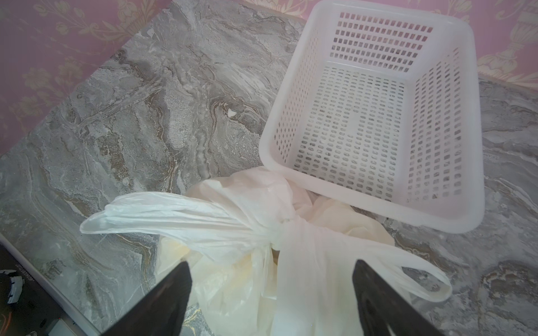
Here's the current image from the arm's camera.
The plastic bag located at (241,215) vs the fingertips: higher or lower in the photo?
higher
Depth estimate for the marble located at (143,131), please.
398 millimeters
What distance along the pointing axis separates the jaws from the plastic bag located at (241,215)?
77 millimeters
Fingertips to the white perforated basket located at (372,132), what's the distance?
346 millimeters
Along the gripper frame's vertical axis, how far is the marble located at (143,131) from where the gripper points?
down: 34 millimeters
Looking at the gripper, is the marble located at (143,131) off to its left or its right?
left
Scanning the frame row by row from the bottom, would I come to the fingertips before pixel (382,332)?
no
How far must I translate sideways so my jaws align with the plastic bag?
left: 25 millimeters
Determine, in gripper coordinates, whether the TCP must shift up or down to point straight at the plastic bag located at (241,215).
down
